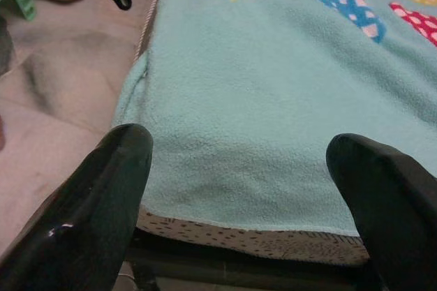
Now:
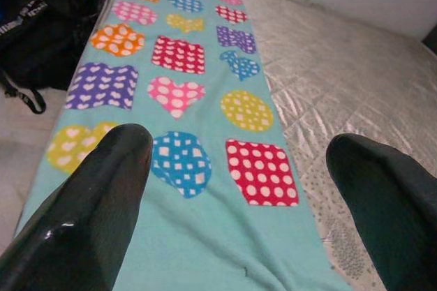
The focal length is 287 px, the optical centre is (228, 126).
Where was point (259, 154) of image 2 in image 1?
[434, 26]
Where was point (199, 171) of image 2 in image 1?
[367, 22]
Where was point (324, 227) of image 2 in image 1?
out of view
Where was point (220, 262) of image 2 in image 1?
[429, 124]
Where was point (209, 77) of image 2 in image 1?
out of view
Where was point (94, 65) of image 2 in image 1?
out of view
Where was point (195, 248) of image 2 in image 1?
[389, 100]
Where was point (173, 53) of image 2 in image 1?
out of view
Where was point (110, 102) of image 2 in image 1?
out of view
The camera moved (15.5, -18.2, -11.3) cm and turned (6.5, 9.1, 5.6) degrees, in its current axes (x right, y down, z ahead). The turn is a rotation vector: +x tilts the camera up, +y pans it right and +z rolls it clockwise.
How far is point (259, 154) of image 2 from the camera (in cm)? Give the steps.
In image 1: (434, 26)
Lens distortion: small
With the camera's turn undone = (434, 26) rotated by (-6.5, -9.1, -5.6) degrees = (359, 53)
Parallax in y = 53 - 154 = -101 px
Pixels from centre = 53 - 126 = -73 px
Depth = (focal length × move down - pixels from centre × move ahead) / parallax = (287 × (-18.2) - (-73) × (-11.3)) / (-101) = (-5223.4 - 824.9) / (-101) = -6048.3 / (-101) = 59.9 cm
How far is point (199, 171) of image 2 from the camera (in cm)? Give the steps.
In image 1: (367, 22)
Lens distortion: small
With the camera's turn undone = (367, 22) rotated by (-6.5, -9.1, -5.6) degrees = (303, 53)
Parallax in y = 53 - 171 = -118 px
Pixels from centre = 53 - 126 = -73 px
Depth = (focal length × move down - pixels from centre × move ahead) / parallax = (287 × (-18.2) - (-73) × (-11.3)) / (-118) = (-5223.4 - 824.9) / (-118) = -6048.3 / (-118) = 51.3 cm
